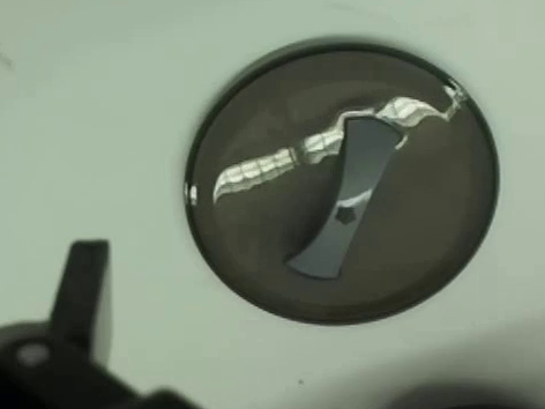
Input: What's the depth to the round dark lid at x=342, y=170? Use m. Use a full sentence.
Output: The distance between the lens and the round dark lid at x=342, y=170 is 0.299 m.
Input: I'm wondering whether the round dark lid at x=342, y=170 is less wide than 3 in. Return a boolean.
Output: False
